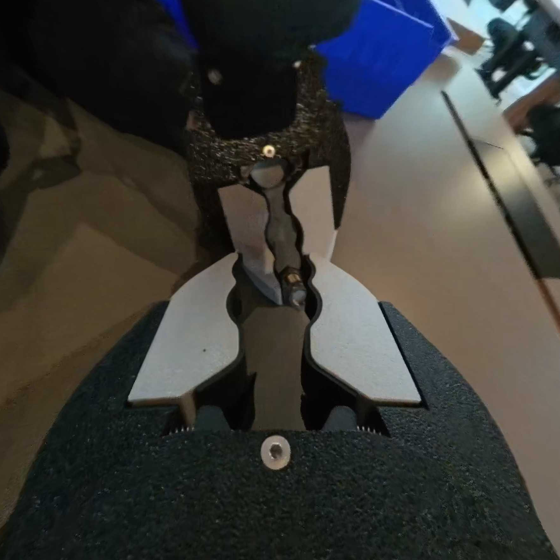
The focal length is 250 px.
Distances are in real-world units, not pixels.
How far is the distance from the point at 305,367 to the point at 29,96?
11.15 inches

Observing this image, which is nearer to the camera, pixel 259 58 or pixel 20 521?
pixel 20 521

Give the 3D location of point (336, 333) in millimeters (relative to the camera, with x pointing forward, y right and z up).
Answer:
(79, 17, -17)

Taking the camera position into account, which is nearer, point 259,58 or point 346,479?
point 346,479

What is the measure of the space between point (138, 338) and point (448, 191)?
0.406 metres

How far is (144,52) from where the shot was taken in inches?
6.79

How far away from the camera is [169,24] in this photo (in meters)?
0.181

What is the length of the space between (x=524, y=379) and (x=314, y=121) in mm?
319

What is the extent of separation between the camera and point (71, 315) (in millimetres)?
148

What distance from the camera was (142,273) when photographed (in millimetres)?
171

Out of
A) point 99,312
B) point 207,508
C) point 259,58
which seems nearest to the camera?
point 207,508

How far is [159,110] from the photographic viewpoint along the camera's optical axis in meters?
0.191

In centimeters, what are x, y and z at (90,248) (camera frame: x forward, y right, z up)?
(16.6, -12.5, 2.1)

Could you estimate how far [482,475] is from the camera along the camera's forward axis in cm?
4.9

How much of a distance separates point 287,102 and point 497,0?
254.9cm

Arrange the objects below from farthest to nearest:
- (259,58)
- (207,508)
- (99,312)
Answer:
(99,312) → (259,58) → (207,508)

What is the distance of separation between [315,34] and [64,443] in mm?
108

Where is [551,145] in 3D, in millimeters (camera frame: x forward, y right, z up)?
(1559, 1642, 810)

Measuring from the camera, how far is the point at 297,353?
18.9 centimetres

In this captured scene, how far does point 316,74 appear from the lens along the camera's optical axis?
12.8 cm

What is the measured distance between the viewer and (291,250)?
0.224 metres

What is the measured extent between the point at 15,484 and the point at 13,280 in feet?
0.338
